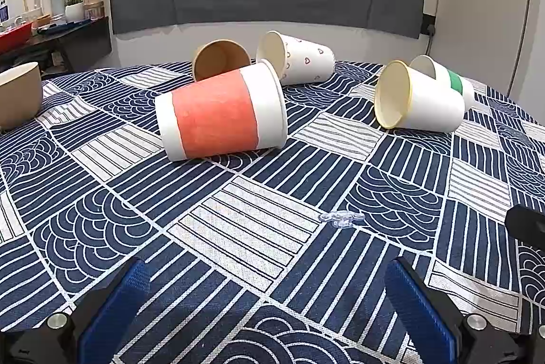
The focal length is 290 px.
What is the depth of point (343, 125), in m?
0.296
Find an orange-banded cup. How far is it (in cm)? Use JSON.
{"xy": [218, 117], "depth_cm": 20.1}
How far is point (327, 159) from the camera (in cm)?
24.3
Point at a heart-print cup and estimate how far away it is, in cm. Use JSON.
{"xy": [297, 57], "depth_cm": 33.7}
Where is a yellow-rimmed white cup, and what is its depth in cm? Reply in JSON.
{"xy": [418, 100], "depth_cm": 25.3}
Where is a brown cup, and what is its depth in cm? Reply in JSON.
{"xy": [218, 59], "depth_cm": 33.5}
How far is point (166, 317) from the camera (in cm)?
12.6
